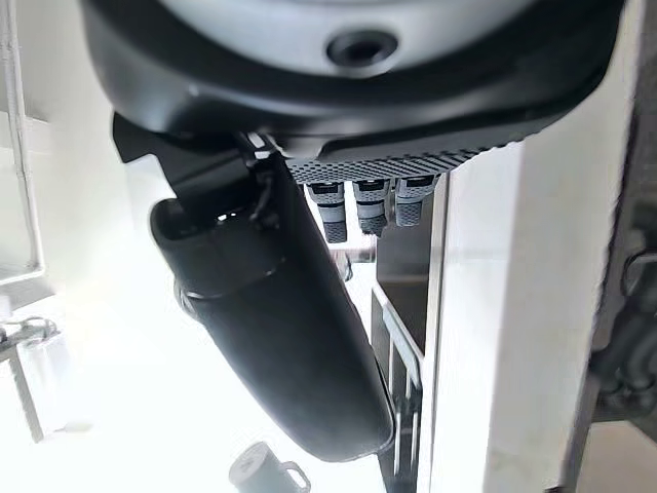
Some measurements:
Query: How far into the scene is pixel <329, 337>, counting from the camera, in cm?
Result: Its depth is about 7.4 centimeters.
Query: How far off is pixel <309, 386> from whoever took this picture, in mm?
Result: The depth is 78 millimeters.
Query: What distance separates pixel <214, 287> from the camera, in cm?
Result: 6.3 centimeters from the camera.
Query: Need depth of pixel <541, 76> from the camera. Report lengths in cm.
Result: Somewhere near 5.2 centimeters.
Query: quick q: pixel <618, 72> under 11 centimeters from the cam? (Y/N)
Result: N
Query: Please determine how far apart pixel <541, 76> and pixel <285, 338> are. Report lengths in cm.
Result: It comes to 6.9 centimeters.
